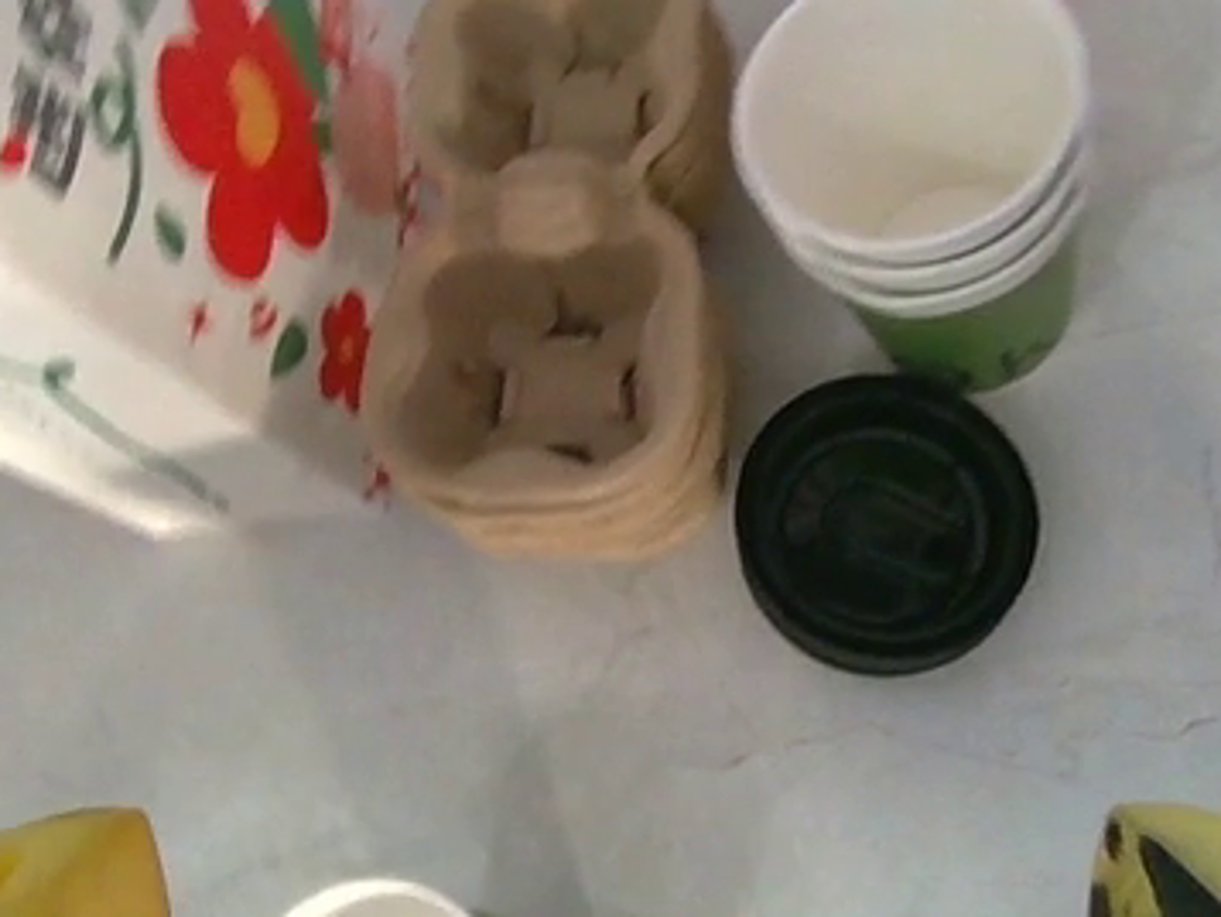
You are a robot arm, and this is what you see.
After a quarter turn to the left, which edge would the black lid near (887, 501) be closer to, the top or bottom?
Answer: top
In the picture, is moving to the black lid from the centre a move away from or towards the left edge?
Answer: away from
